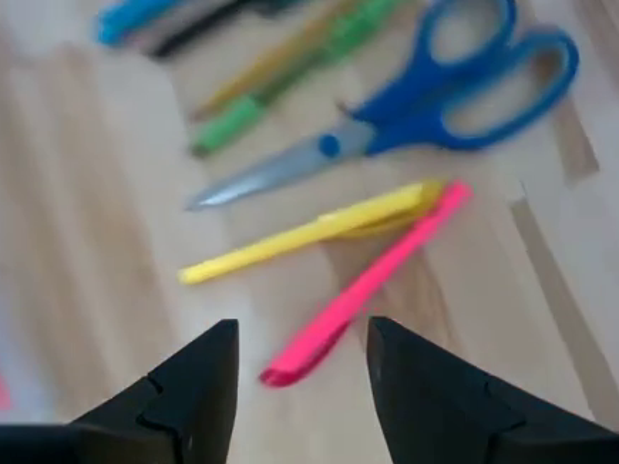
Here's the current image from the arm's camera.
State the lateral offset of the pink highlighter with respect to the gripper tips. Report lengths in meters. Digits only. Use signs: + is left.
-0.039
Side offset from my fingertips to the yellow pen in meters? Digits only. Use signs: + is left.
-0.014
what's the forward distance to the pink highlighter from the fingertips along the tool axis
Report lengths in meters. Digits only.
0.113
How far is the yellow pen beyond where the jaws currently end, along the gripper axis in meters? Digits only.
0.124
